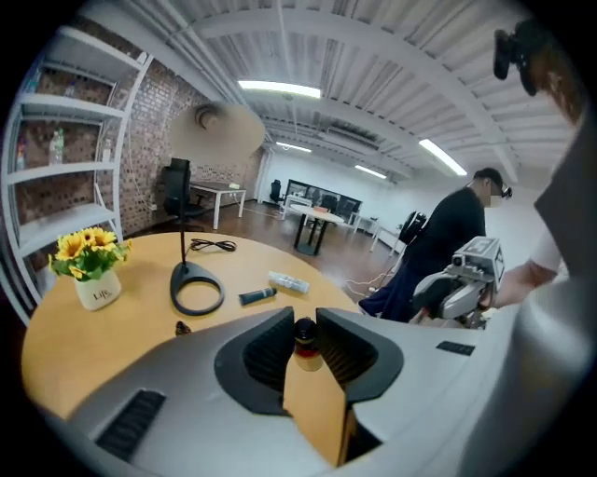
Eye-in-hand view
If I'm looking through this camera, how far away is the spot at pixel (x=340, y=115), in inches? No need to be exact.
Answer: 86 inches
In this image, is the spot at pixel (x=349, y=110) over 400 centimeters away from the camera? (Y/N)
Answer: N
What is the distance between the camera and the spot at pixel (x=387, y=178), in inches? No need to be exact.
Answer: 201 inches
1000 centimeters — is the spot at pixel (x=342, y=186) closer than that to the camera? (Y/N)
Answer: Y
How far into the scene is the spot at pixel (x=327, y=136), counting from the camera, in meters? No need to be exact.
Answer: 3.30 meters
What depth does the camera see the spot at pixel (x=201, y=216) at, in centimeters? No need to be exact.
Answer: 278 centimeters
